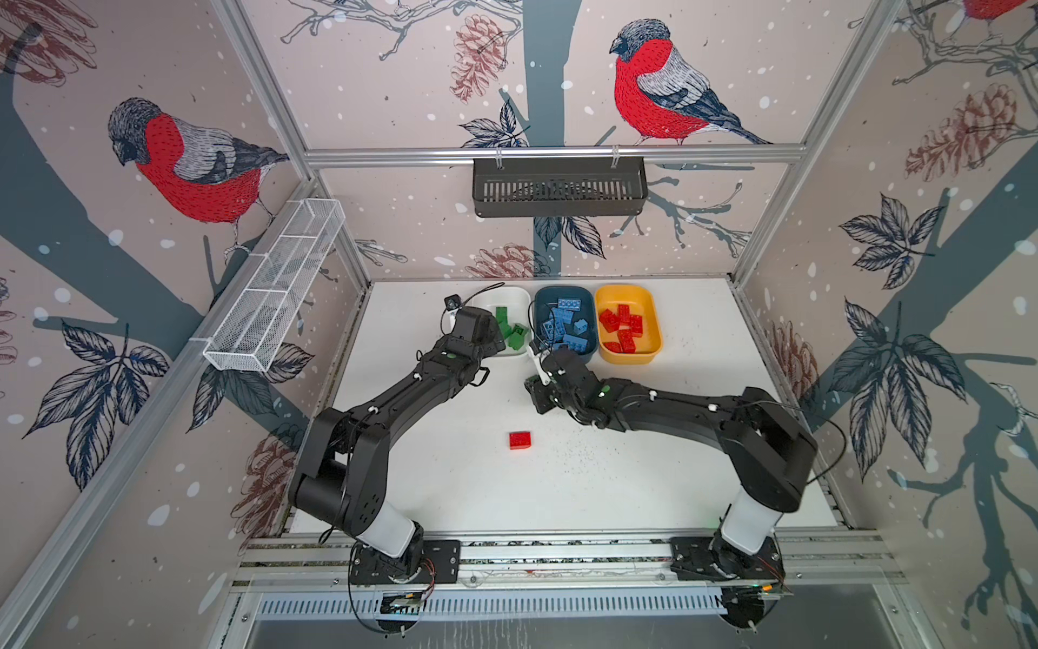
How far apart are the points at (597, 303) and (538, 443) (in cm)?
41.9
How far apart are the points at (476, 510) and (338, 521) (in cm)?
43.8
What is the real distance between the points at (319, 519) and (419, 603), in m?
0.392
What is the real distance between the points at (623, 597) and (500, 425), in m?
0.403
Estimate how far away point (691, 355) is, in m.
1.055
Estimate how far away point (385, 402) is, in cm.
51.4
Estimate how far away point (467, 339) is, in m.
0.698
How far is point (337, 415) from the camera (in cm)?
47.6
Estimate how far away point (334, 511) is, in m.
0.443
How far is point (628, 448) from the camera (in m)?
0.887
